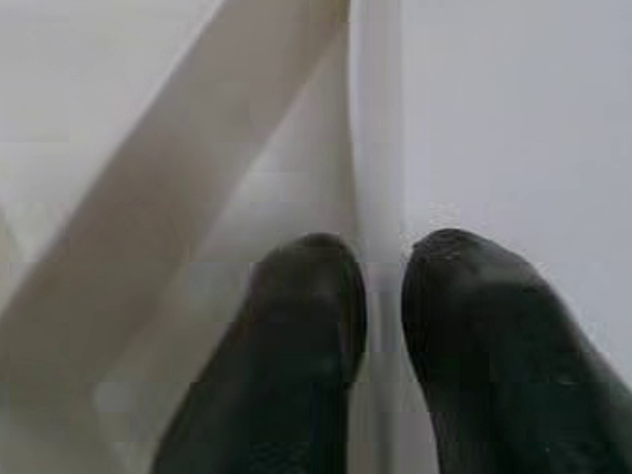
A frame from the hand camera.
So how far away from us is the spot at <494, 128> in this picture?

0.121 m

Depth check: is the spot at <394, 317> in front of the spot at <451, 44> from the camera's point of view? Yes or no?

yes

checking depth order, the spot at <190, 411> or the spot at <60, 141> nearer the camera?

the spot at <190, 411>

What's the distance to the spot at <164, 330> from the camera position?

0.122 m

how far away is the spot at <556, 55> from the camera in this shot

0.123 m

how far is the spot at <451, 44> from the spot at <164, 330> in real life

0.066 m

